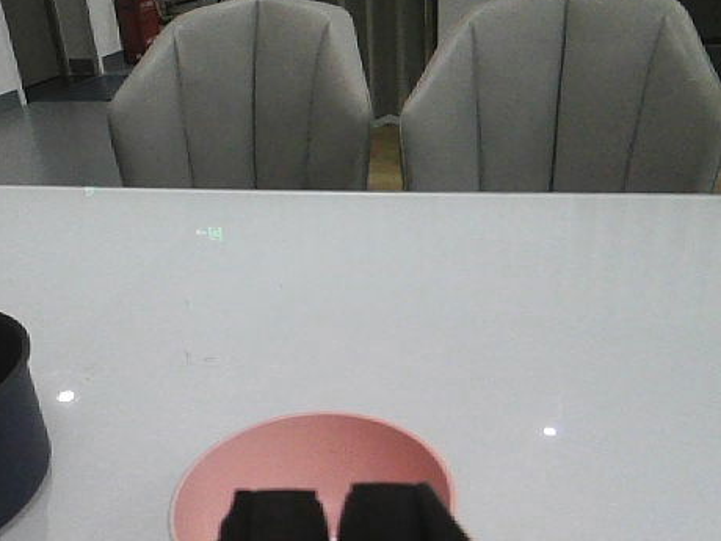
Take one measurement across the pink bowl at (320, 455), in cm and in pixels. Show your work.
Physical size ≈ 13.6 cm
Edge pixels: (170, 512), (429, 449)
Size in pixels = sqrt((429 - 170)^2 + (512 - 449)^2) = 267 px
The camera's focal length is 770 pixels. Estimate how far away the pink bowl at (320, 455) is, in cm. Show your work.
Distance = focal length * physical size / size in pixels = 770 * 13.6 / 267 = 39.2 cm
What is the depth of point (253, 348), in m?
0.618
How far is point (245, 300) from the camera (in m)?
0.695
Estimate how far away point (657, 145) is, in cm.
114.0
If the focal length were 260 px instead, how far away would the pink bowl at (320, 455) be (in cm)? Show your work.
Distance = focal length * physical size / size in pixels = 260 * 13.6 / 267 = 13.2 cm
